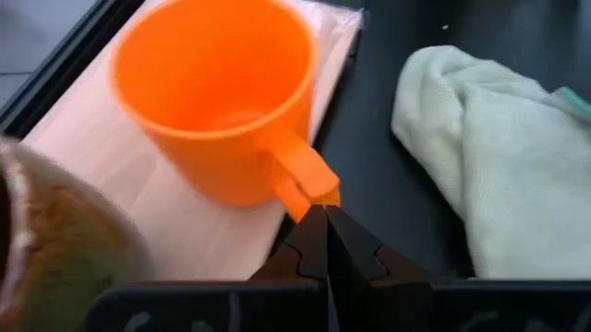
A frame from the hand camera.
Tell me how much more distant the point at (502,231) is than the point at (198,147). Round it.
8 cm
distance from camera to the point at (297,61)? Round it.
15 cm
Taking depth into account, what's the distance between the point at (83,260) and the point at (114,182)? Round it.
13 cm
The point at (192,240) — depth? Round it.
19 cm
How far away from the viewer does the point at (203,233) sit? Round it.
19 cm
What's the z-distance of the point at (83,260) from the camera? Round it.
9 cm
